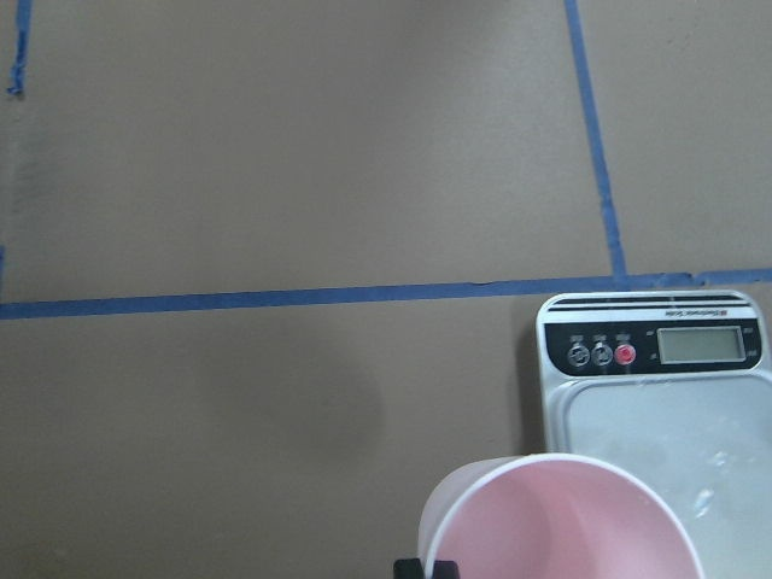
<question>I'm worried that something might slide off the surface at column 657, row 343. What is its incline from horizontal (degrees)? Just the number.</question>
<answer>1</answer>
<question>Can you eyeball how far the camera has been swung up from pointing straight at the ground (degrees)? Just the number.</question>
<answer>15</answer>
